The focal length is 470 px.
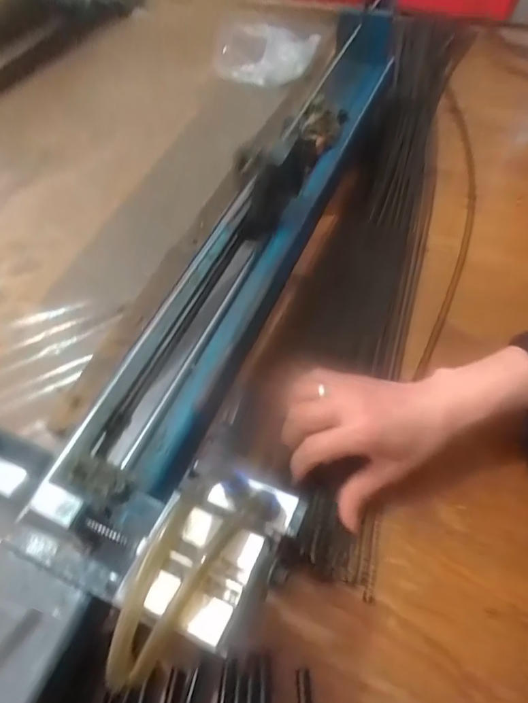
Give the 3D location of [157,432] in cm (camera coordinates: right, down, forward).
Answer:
(-7.8, 5.9, 34.5)

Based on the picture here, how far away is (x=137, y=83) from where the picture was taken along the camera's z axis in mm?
853

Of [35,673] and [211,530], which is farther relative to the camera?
[35,673]

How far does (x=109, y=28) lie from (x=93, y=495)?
2.940 feet

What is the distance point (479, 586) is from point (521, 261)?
0.361 m

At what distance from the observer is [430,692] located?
315mm

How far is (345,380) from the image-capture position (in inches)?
15.43

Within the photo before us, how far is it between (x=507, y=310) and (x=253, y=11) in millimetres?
816

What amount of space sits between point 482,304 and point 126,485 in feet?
1.306

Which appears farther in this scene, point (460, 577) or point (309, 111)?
point (309, 111)

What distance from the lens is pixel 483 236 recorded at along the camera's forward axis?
1.841 ft

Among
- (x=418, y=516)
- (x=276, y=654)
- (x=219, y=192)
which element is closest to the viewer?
(x=276, y=654)

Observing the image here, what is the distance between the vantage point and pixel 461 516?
1.233ft

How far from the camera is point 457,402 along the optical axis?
36.7 centimetres

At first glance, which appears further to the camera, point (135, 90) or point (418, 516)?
point (135, 90)

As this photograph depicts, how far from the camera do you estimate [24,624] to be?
284 mm

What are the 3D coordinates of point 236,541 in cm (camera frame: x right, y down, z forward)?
(-1.3, 9.2, 22.8)

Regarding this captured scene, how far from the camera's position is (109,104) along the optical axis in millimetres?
864

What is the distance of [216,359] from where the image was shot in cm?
40.1

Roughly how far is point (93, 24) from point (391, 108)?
611 mm

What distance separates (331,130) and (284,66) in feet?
1.079

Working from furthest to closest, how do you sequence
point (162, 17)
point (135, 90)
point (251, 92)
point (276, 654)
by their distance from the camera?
1. point (162, 17)
2. point (135, 90)
3. point (251, 92)
4. point (276, 654)

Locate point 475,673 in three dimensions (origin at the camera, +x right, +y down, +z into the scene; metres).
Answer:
(0.143, 0.218, 0.319)
